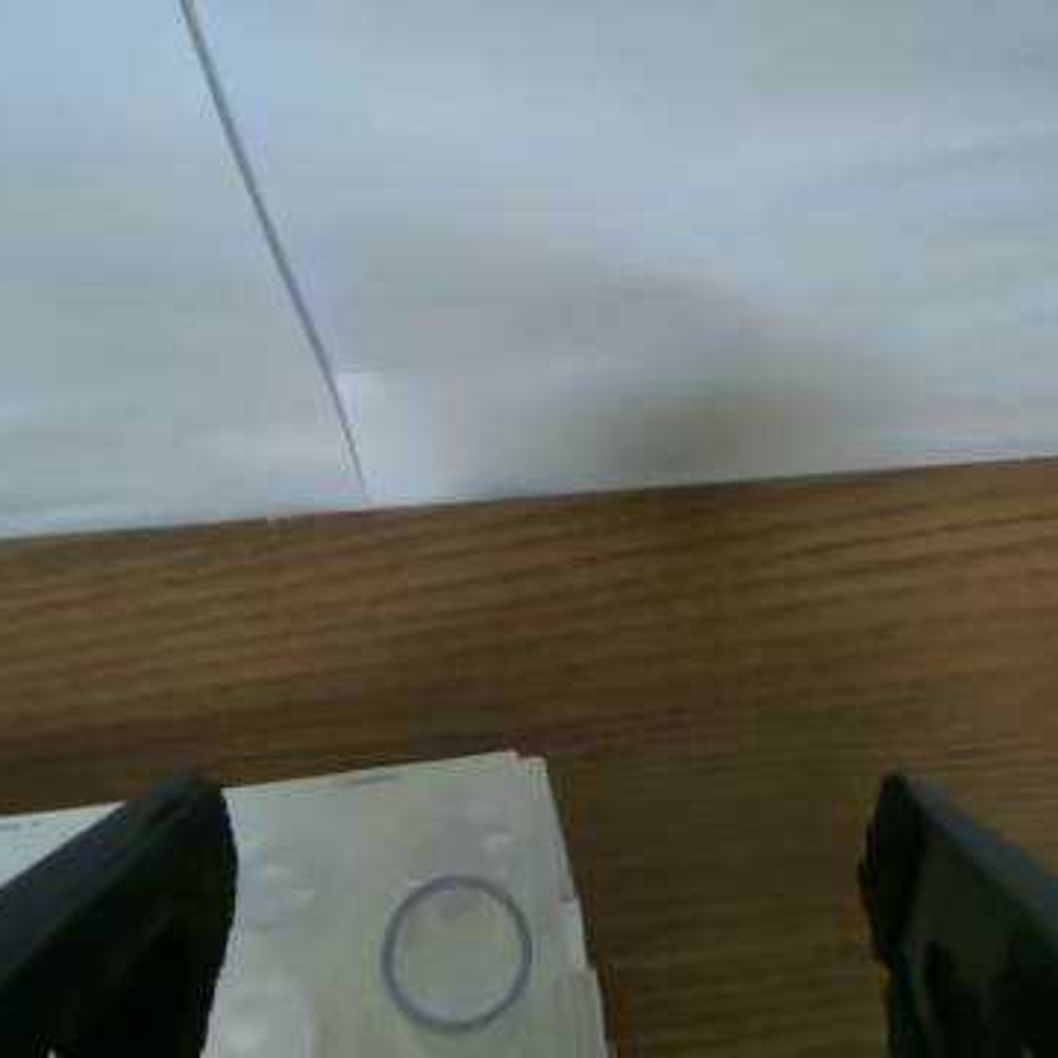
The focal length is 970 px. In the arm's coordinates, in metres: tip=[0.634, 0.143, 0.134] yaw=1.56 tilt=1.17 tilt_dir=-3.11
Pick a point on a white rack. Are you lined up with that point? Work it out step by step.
White rack: pixel (330, 862)
Going straight down, the gripper lands at: (581, 978)
Offset right in the image ≈ -0.040 m
Offset up in the image ≈ 0.017 m
Image right, in the arm's axes = (cos(yaw), sin(yaw)) = (cos(1.56), sin(1.56)) = (0.011, 1.000)
Image up, in the arm's axes = (-sin(yaw), cos(yaw)) = (-1.000, 0.011)
Move = offset right · image right + offset up · image up = -0.040 · (0.011, 1.000) + 0.017 · (-1.000, 0.011) = (-0.017, -0.040) m
Goal = tip + move = (0.634, 0.143) + (-0.017, -0.040) = (0.617, 0.103) m
Length of the move = √((-0.017)² + (-0.040)²) = 0.043 m
Lined up (within 0.02 m)? 0.043 ≥ 0.02, so no
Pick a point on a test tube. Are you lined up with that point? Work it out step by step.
Test tube: pixel (456, 947)
Going straight down, the gripper lands at: (581, 978)
Offset right in the image ≈ -0.019 m
Offset up in the image ≈ 0.005 m
Image right, in the arm's axes = (cos(yaw), sin(yaw)) = (cos(1.56), sin(1.56)) = (0.011, 1.000)
Image up, in the arm's axes = (-sin(yaw), cos(yaw)) = (-1.000, 0.011)
Move = offset right · image right + offset up · image up = -0.019 · (0.011, 1.000) + 0.005 · (-1.000, 0.011) = (-0.005, -0.019) m
Goal = tip + move = (0.634, 0.143) + (-0.005, -0.019) = (0.629, 0.124) m
Length of the move = √((-0.005)² + (-0.019)²) = 0.01965 m
Lined up (within 0.02 m)? 0.01965 < 0.02, so yes
